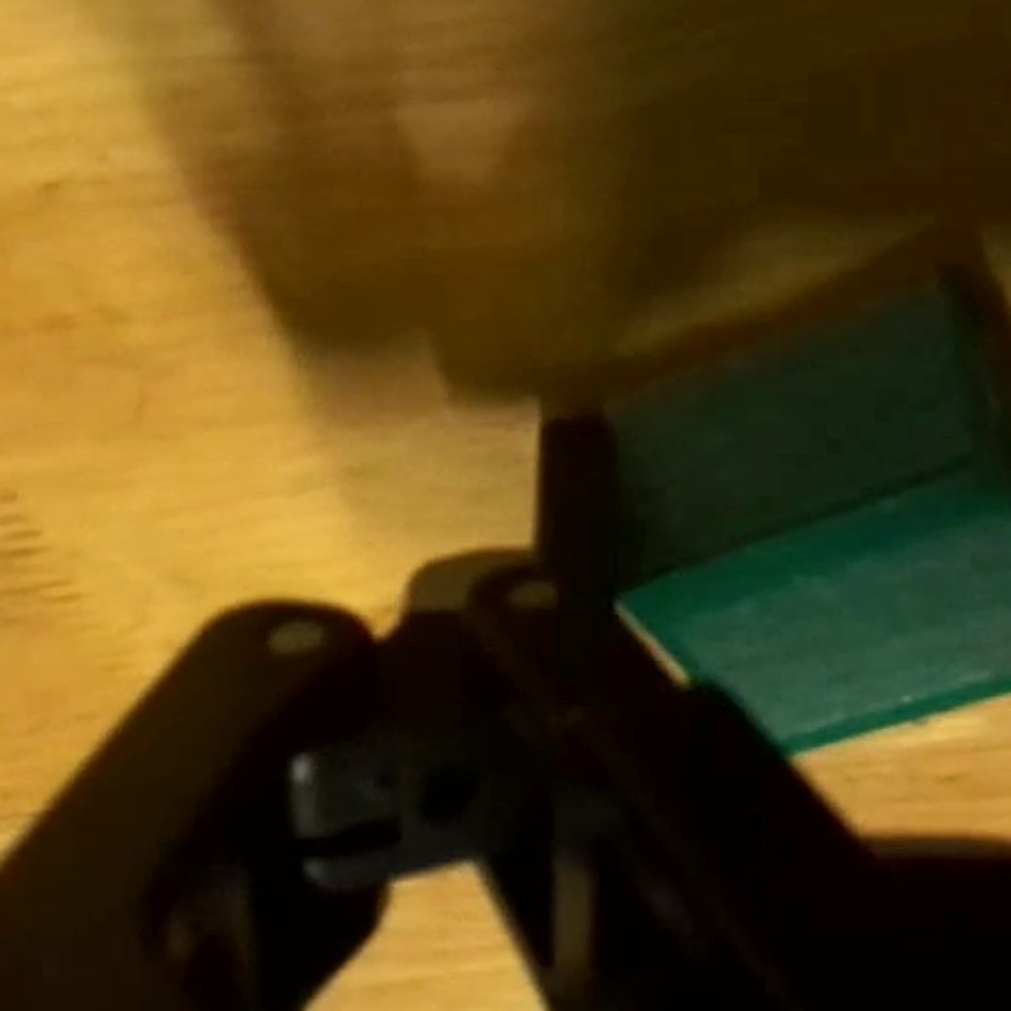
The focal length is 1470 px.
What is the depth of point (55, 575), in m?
0.18
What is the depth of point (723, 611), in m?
0.14
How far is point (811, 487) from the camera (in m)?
0.14
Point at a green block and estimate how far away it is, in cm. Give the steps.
Location: (877, 611)
Opposite edges: (781, 339), (895, 725)
Size in the image = √((895 − 781)² + (725 − 339)²) = 402 px
True size ≈ 4.2 cm
Distance = focal length × true size ÷ size in the image = 1470 × 4.2 ÷ 402 = 15.4 cm
